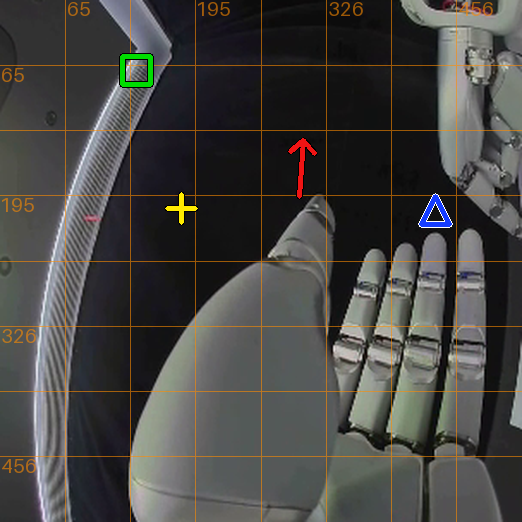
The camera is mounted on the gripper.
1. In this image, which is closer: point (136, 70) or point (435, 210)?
point (435, 210)
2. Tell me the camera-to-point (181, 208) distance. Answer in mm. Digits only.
851
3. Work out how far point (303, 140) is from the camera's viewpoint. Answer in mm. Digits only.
701
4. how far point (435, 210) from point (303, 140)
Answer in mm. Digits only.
423
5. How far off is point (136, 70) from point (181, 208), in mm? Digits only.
1127
